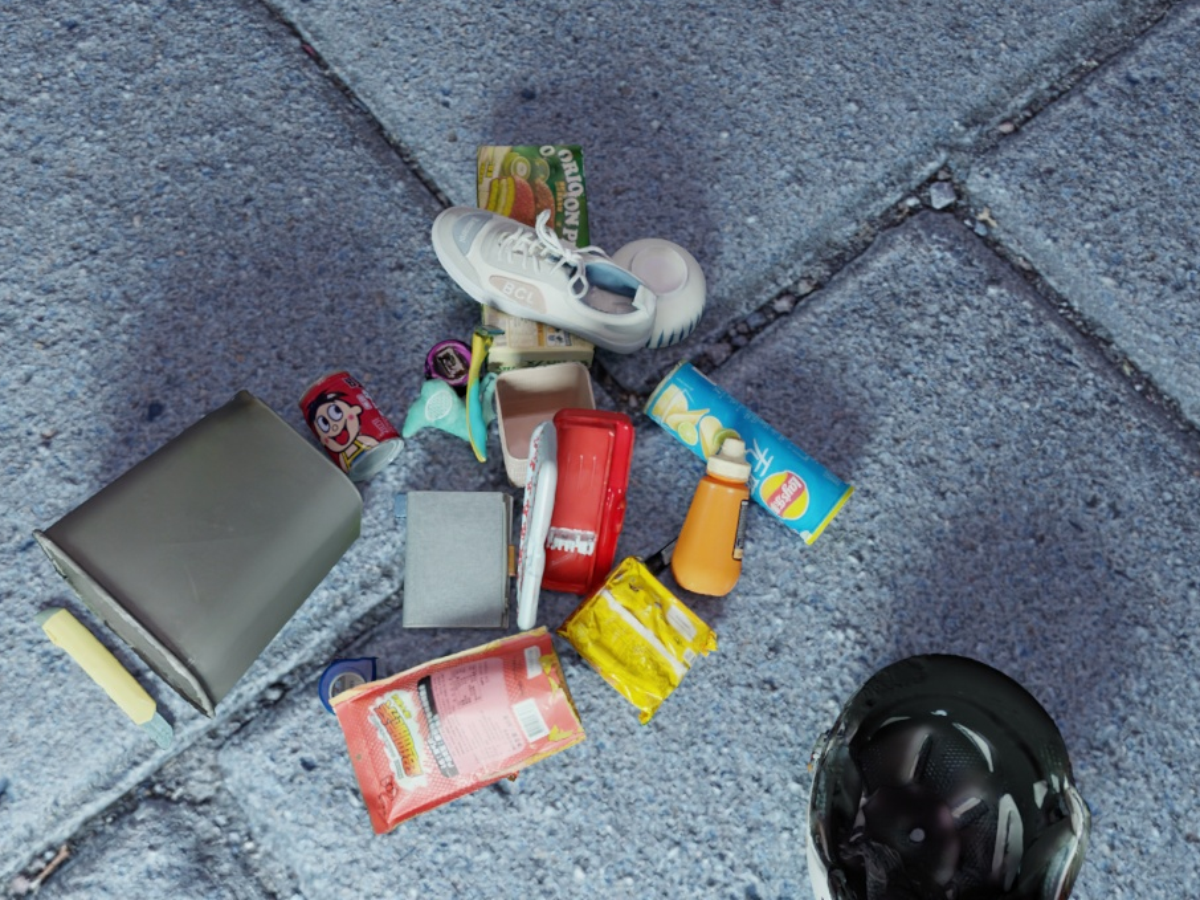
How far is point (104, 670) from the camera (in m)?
1.10
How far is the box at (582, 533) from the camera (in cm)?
108.9
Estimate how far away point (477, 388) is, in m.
1.16
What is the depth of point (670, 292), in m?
1.23
